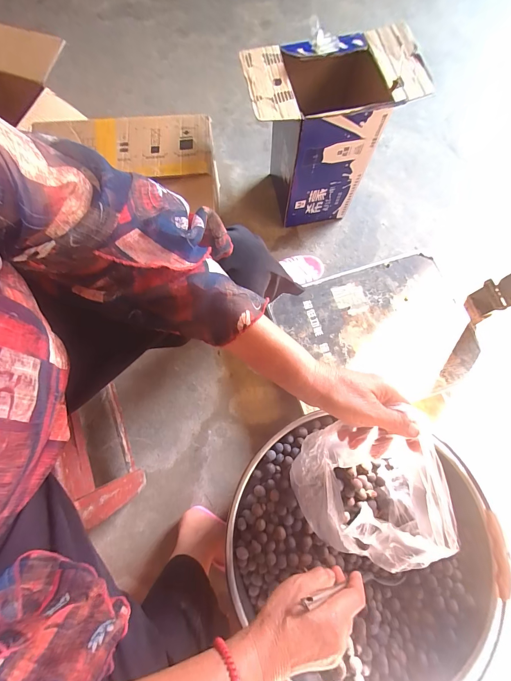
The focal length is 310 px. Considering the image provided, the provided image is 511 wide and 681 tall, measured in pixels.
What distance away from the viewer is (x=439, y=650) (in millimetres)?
358

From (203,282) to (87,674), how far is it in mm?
306

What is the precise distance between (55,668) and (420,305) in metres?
0.753

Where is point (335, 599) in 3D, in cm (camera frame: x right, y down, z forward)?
(7.8, 25.1, 29.0)

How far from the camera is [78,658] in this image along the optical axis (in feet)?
0.699

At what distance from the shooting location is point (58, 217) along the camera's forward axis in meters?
0.215

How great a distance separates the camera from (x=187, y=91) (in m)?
0.925

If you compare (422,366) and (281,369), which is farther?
(422,366)

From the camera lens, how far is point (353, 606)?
29.5 cm

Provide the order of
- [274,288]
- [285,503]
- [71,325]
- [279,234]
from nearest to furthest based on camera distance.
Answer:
[71,325] → [285,503] → [274,288] → [279,234]

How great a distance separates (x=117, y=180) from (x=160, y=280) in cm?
8.4

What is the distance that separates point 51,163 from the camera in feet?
0.678

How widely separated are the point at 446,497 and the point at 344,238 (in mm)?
680

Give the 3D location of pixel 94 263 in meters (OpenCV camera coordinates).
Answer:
(-0.137, -0.065, 0.261)

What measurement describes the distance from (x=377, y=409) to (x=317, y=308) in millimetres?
420

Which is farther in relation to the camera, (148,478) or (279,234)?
(279,234)

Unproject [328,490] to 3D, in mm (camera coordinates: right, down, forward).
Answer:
(81, 165, 333)

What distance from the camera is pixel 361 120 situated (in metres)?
0.556

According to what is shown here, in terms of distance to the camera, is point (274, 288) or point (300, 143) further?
point (300, 143)

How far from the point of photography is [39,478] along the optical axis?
0.306 meters

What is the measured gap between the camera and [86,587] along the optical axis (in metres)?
0.279

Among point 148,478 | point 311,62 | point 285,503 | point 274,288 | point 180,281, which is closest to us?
point 180,281

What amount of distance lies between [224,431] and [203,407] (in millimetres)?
75
